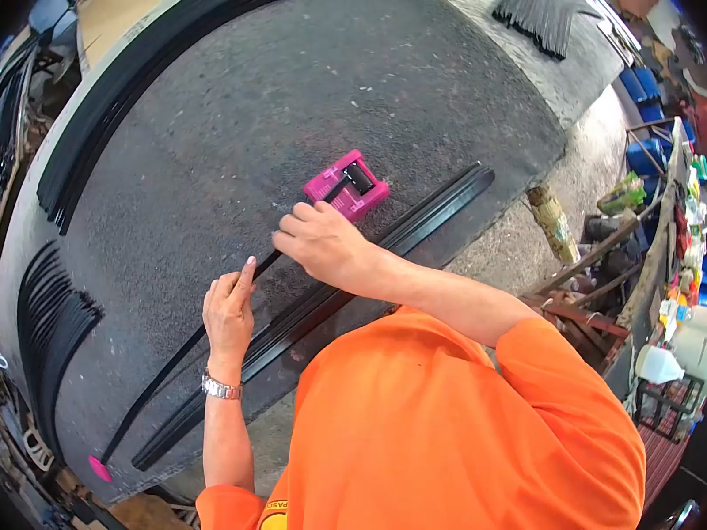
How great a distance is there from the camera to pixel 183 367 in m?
0.45

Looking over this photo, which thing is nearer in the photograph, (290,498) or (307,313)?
(290,498)

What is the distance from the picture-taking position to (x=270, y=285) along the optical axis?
0.46 meters

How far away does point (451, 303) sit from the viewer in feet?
1.01

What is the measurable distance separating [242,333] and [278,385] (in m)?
0.17

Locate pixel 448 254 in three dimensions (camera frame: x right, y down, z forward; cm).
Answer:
(17.4, -1.9, 47.7)

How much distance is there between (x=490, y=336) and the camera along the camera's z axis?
292 millimetres

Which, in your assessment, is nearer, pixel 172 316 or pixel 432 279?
pixel 432 279

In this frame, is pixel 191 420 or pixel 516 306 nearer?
pixel 516 306

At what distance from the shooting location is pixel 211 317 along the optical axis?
344 millimetres

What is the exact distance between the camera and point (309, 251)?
1.038 feet

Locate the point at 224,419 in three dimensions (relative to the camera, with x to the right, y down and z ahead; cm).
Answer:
(-18.3, 21.8, 30.9)

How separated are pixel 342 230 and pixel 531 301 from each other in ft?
5.01

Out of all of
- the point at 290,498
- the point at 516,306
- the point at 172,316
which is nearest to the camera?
the point at 290,498

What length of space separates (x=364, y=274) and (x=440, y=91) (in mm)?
420

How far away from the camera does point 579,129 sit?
127.0cm

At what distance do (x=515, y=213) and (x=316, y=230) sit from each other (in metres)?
1.39

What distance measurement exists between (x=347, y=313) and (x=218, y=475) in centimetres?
35.1

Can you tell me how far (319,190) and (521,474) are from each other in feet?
1.45

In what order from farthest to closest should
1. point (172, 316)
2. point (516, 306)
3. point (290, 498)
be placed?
point (172, 316) > point (516, 306) > point (290, 498)

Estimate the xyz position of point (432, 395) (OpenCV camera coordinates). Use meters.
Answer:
(0.080, 0.131, 0.244)

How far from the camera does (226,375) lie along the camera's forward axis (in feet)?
1.08

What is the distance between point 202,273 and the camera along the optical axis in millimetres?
455
